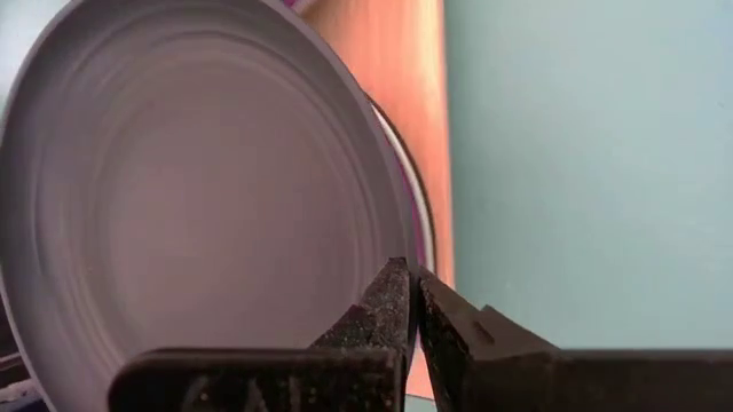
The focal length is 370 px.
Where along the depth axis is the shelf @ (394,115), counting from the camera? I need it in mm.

191 mm

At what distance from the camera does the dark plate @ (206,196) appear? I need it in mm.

146 mm

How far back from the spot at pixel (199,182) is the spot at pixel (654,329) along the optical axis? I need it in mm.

32 mm

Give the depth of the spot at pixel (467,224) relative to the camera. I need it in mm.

213 mm

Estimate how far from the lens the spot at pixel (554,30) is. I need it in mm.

186 mm

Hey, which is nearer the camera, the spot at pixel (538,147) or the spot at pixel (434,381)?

the spot at pixel (434,381)

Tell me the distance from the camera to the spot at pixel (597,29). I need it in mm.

178 mm

